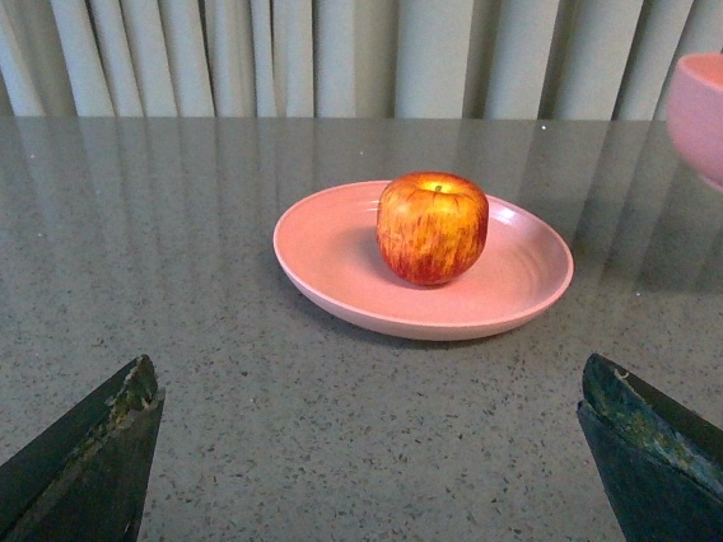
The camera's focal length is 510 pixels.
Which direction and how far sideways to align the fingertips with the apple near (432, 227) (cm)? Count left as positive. -5.8
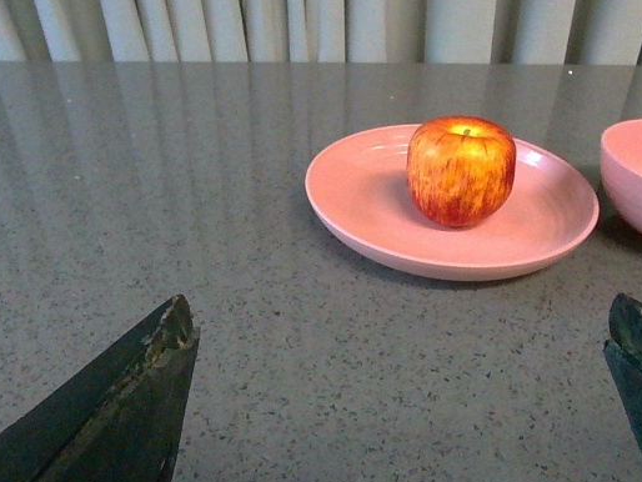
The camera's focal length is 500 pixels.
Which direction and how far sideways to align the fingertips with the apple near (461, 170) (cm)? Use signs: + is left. -5.8
